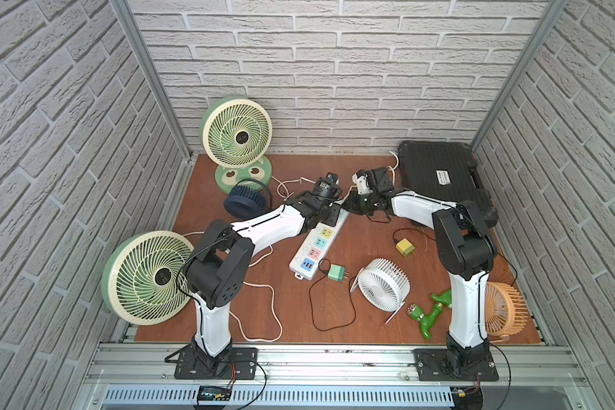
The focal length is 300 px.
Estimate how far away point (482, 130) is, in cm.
113.7
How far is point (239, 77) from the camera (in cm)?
100.3
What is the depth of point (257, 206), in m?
0.946
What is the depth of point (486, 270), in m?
0.580
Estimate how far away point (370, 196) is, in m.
0.904
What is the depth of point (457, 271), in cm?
56.8
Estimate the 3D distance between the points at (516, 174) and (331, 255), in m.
0.669
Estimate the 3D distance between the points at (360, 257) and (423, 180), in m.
0.363
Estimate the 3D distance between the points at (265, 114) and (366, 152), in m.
0.489
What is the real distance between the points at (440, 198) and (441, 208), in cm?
41.4
